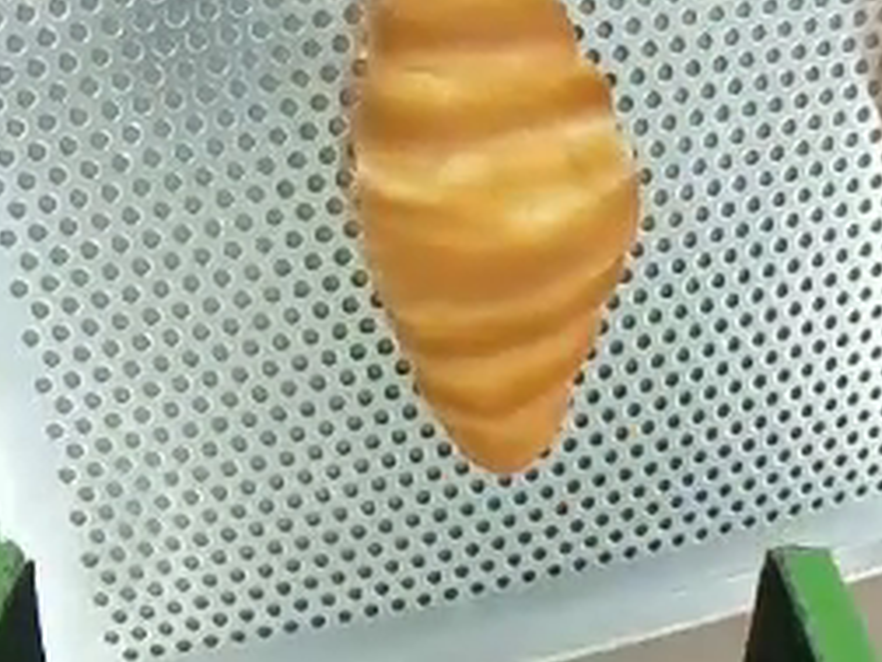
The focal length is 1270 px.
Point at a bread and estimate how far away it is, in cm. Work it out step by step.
Location: (498, 183)
Opposite edges: (363, 224), (622, 138)
Size in pixels = sqrt((622 - 363)**2 + (224 - 138)**2) = 273 px
Actual size ~ 6.4 cm
Depth = focal length * actual size / size in pixels = 1270 * 6.4 / 273 = 29.8 cm
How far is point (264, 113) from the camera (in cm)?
31.9
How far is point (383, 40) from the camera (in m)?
0.292
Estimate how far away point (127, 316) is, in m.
0.327
